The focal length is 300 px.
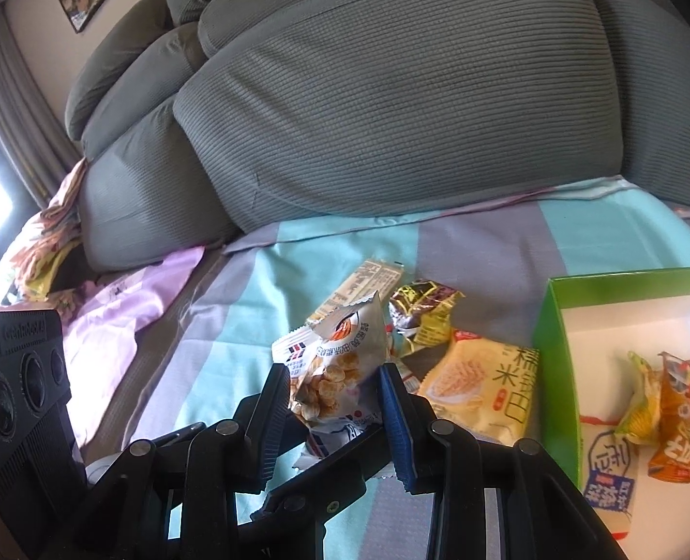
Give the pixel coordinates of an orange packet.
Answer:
(683, 423)

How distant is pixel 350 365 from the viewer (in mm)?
111

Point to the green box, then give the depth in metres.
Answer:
(547,351), 0.160 metres

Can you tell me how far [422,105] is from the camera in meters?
0.29

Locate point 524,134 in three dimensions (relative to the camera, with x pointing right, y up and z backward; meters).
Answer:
(0.209, 0.170, -0.269)

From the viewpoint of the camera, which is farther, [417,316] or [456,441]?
[417,316]

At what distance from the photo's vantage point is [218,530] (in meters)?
0.04

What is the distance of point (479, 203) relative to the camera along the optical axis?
34.5 cm

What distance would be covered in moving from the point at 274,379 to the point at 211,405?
0.779 ft

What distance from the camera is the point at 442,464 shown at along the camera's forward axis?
6.4cm

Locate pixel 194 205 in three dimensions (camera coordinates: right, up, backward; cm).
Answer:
(-27.2, 13.9, -48.3)

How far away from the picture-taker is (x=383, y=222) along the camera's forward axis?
39.1 cm

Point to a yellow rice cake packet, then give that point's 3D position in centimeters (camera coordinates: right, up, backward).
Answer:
[480, 390], at (8.9, -7.0, -17.0)

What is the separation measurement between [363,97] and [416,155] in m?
0.09

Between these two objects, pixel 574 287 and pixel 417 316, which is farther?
pixel 417 316

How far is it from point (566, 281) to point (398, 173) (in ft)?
0.79

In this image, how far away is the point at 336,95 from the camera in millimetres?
305

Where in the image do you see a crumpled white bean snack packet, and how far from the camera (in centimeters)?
(330, 375), 10.8 centimeters

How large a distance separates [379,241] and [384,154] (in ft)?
0.35

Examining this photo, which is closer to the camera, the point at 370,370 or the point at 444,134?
the point at 370,370

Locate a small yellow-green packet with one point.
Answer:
(642, 409)

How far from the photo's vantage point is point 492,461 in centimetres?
6.4
